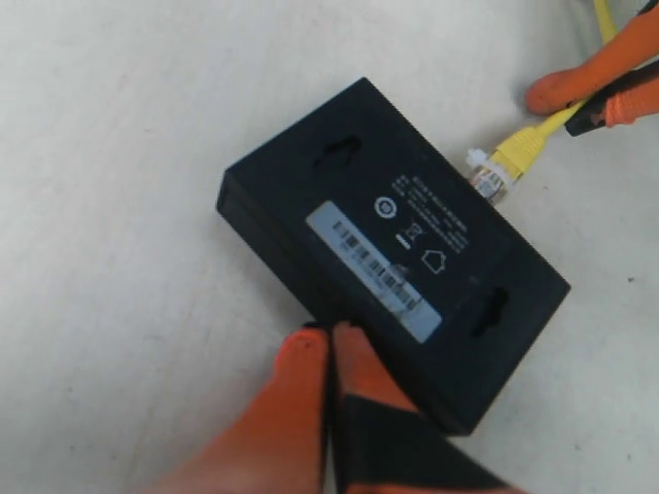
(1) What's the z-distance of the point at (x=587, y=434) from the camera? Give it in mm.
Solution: 147
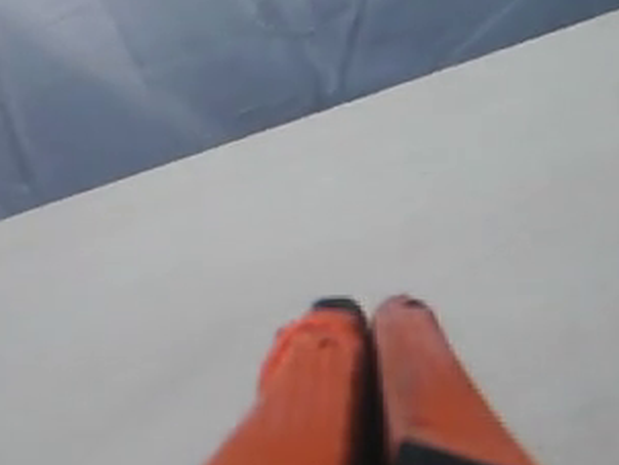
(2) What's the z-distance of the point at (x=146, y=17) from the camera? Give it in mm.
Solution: 824
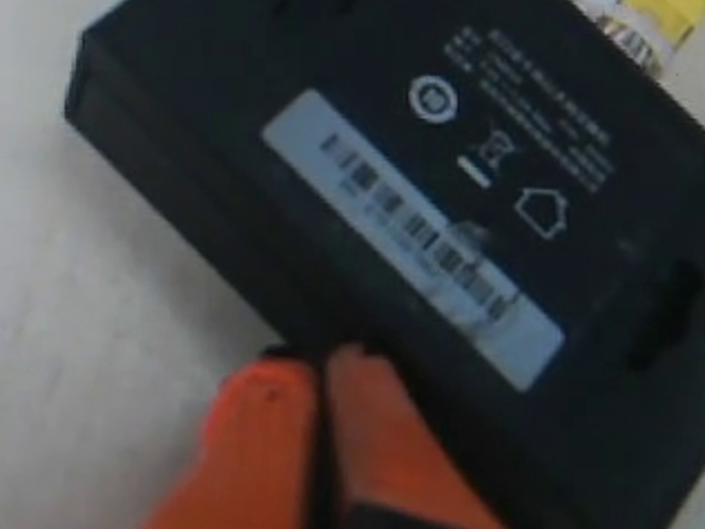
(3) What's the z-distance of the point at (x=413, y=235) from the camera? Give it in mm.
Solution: 119
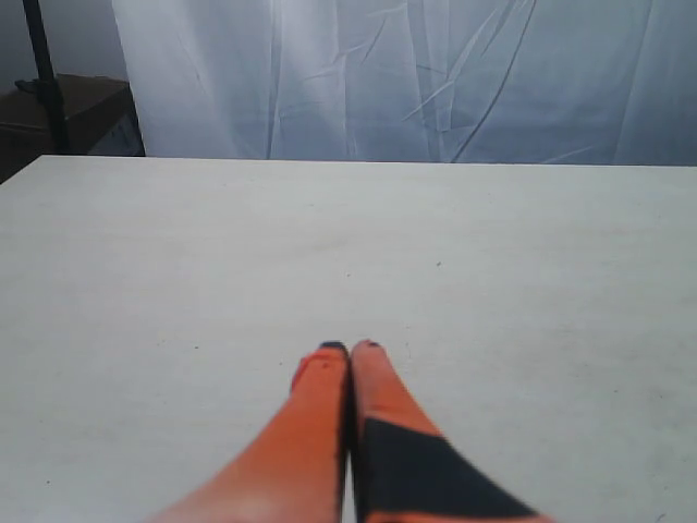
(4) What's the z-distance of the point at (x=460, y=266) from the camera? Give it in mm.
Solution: 494
